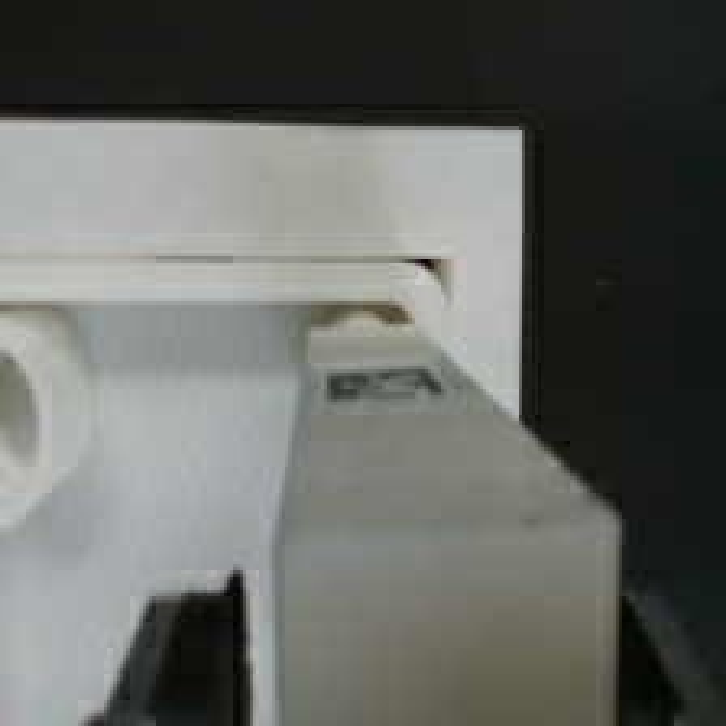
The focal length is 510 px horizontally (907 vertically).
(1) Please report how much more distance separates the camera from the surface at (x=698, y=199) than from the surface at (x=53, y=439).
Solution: Around 1.4 inches, I think.
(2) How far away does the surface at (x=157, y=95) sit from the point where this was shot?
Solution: About 6.5 inches.
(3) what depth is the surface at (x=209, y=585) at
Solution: 6.9 inches.
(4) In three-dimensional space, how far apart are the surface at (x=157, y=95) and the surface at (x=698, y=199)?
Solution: Looks like 7.3 inches.
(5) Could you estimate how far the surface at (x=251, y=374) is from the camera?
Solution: It's about 6.8 inches away.
